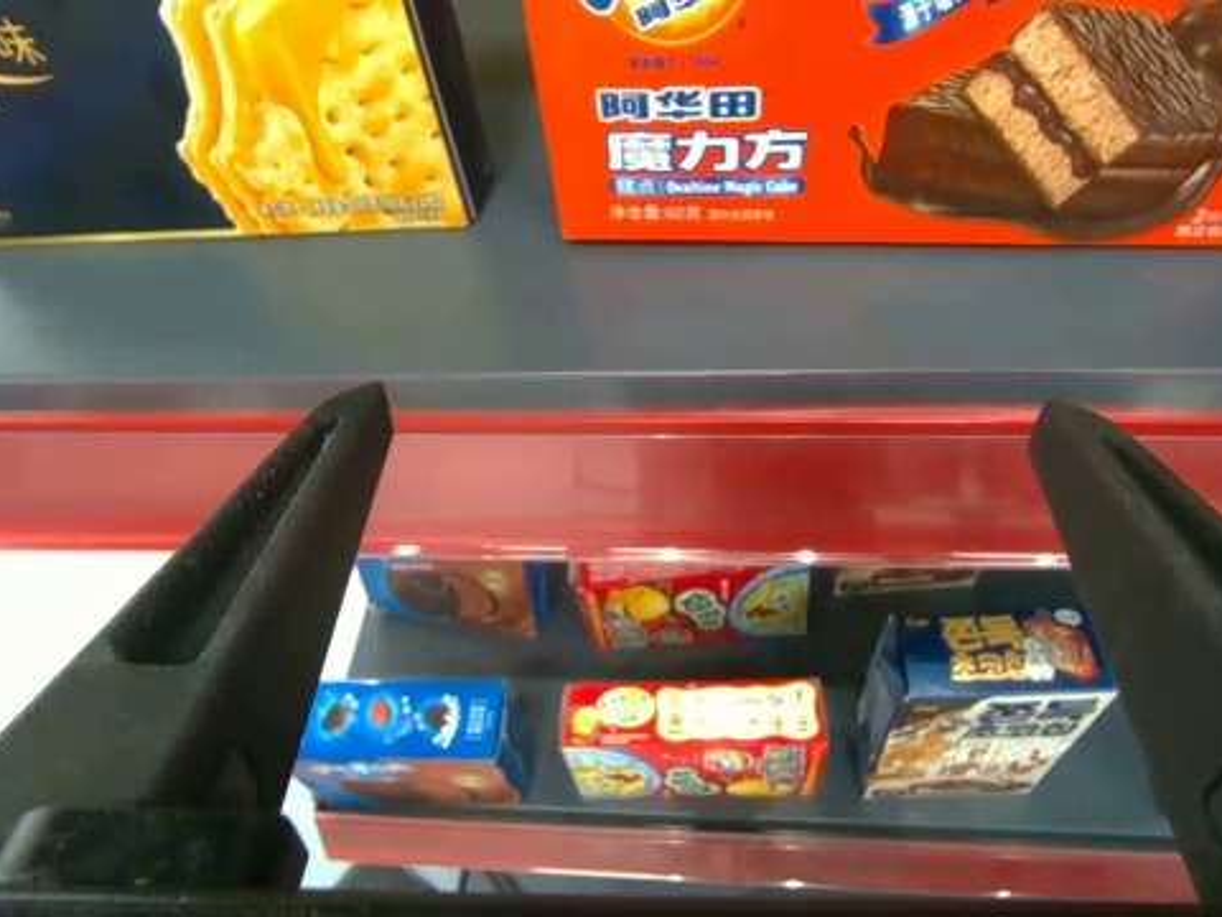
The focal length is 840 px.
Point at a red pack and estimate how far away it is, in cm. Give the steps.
Position in the image: (691, 739)
Opposite edges: (561, 738), (826, 738)
Size in pixels = 826 - 561 = 265 px
Real size ≈ 14.8 cm
Depth = focal length · real size / size in pixels = 840 · 14.8 / 265 = 46.9 cm
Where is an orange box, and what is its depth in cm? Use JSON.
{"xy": [976, 123], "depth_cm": 20.3}
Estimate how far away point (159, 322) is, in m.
0.221
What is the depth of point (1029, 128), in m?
0.203
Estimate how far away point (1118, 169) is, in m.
0.209
